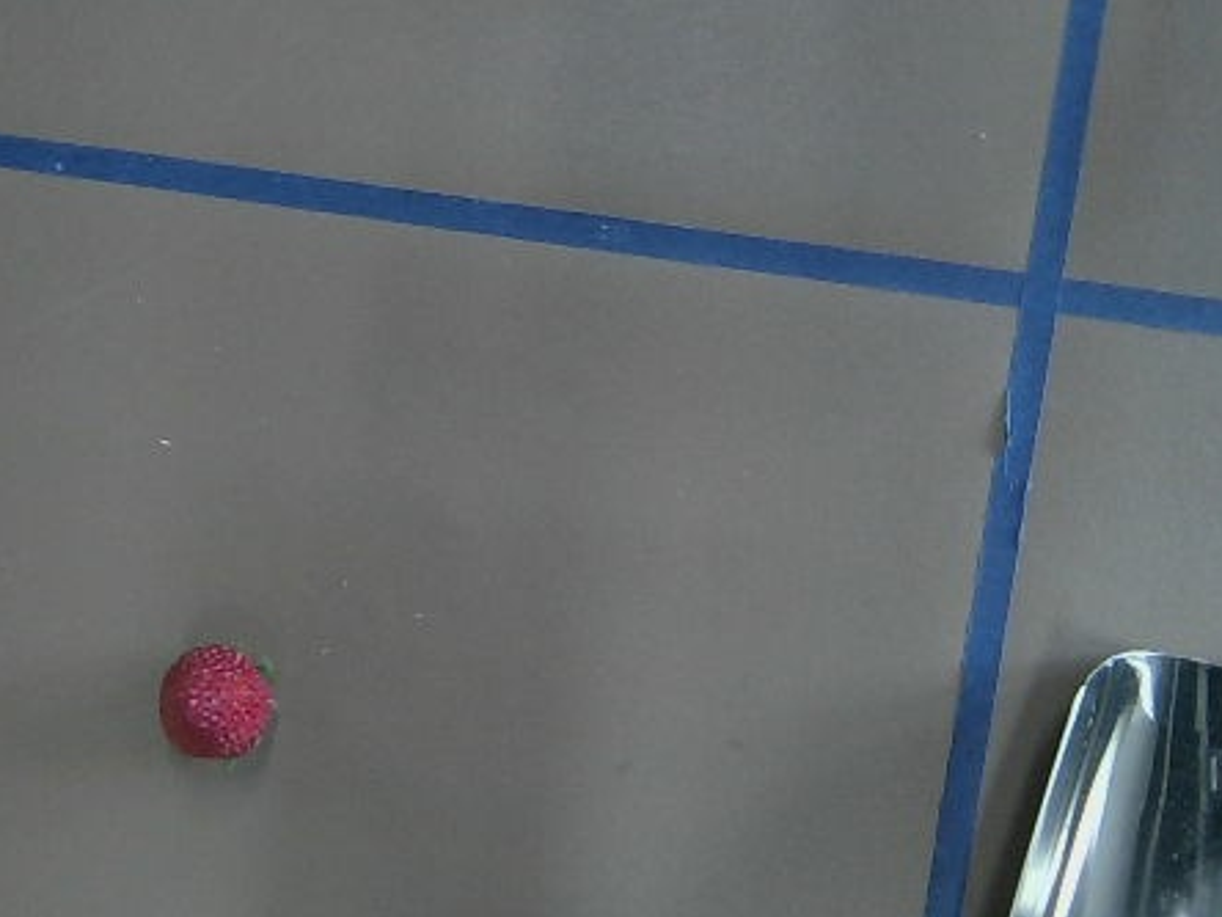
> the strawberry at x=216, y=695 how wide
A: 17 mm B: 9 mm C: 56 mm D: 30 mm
D: 30 mm
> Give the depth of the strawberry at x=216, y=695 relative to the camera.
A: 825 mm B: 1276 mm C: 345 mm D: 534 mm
C: 345 mm
